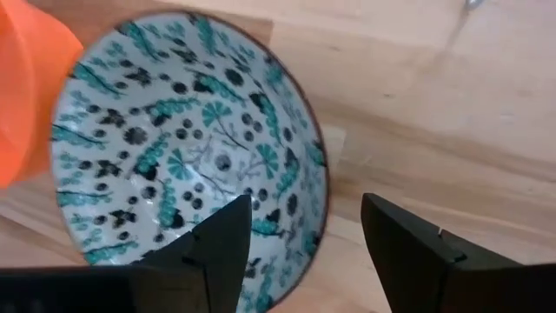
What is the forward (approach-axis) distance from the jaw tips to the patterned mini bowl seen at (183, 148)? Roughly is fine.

0.05 m

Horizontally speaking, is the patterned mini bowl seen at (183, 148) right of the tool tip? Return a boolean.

False

